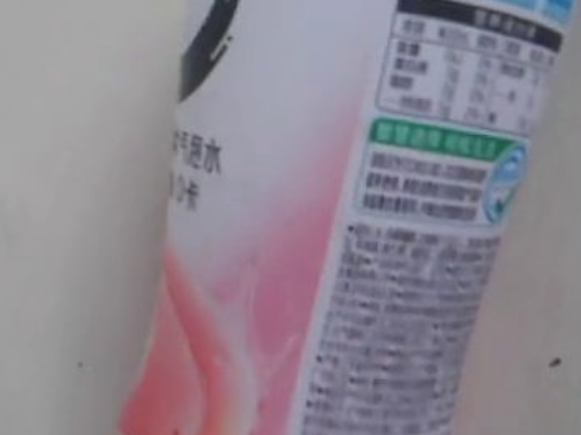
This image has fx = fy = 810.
distance camera the point at (123, 432)
In cm, please. Number only.
14.1
Does the pink bottle @ (317, 194) sit beyond the 18 centimetres mark from the camera?
no
Which of the point at (580, 338) or the point at (486, 12) is the shorter distance from the camera?
point at (486, 12)
